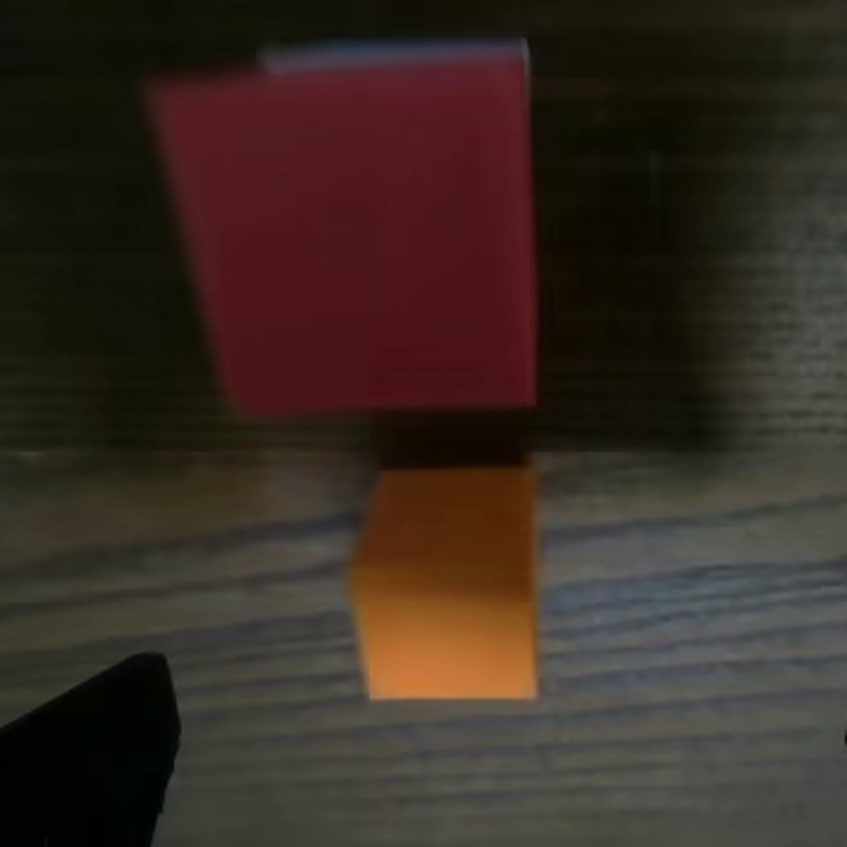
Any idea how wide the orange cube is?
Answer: About 25 millimetres.
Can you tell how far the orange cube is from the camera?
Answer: About 103 millimetres.
